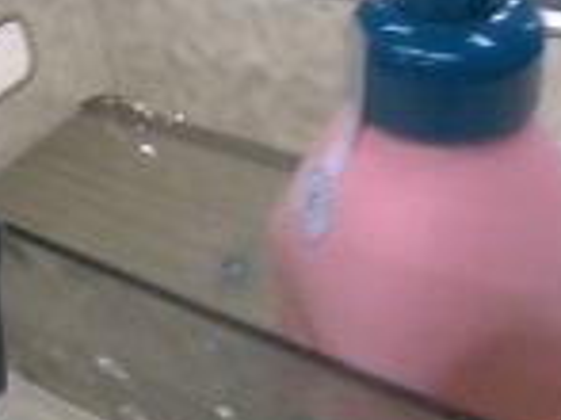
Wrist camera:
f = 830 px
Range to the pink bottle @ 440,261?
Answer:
16.2 cm.
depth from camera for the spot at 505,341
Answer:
17.0 cm.
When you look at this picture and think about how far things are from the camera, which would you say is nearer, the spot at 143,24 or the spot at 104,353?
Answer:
The spot at 104,353.
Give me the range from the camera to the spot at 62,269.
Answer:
20.4 cm.
